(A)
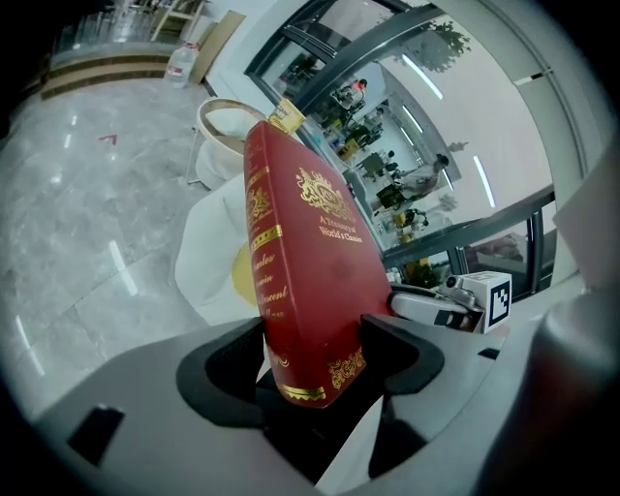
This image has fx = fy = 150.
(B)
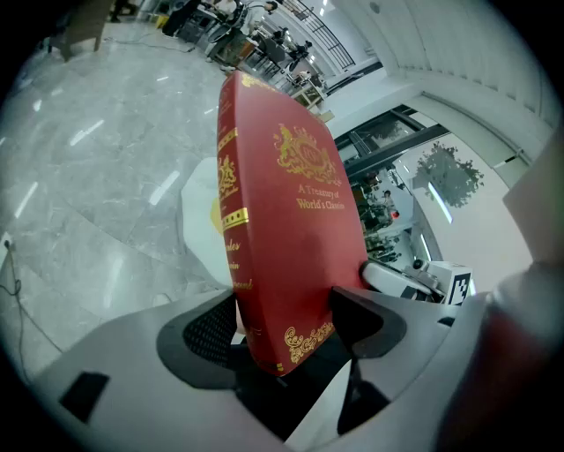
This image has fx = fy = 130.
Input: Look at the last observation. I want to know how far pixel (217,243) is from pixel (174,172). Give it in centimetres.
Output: 60.7 centimetres.
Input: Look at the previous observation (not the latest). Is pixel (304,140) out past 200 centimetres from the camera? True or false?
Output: False.
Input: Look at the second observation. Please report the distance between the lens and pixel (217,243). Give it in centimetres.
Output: 70.0 centimetres.
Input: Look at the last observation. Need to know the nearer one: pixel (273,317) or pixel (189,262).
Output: Pixel (273,317).
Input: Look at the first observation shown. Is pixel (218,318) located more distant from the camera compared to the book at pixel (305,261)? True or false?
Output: True.
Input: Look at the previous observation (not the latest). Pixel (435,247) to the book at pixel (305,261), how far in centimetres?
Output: 131.1 centimetres.
